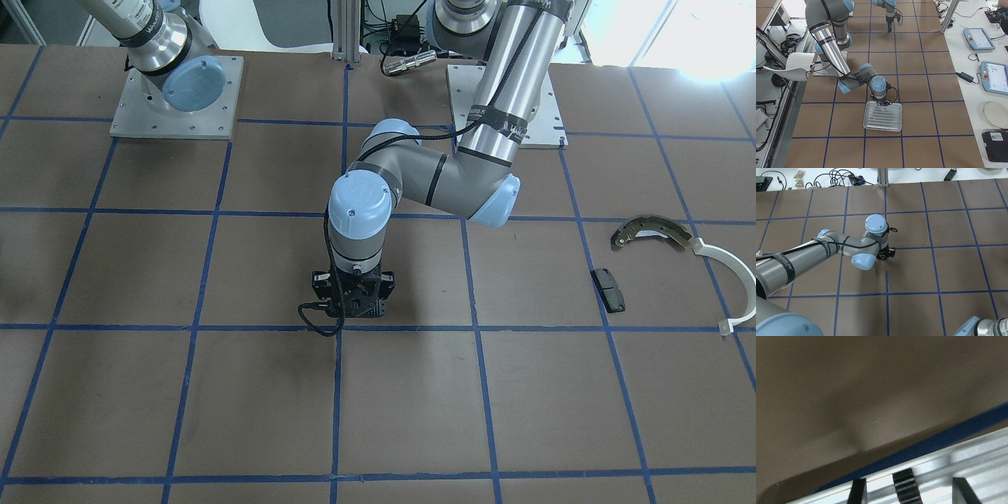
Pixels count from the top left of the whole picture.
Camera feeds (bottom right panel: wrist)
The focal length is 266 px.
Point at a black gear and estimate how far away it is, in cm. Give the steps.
Position in the image: (907, 496)
Opposite edges: (896, 493), (917, 485)
Size in pixels = sqrt((917 - 896)**2 + (493 - 485)**2) = 22 px
Actual size ~ 1.3 cm
Depth = focal length * actual size / size in pixels = 266 * 1.3 / 22 = 15.7 cm
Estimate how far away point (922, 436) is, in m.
0.166
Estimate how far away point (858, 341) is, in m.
0.159
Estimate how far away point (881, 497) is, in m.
0.168
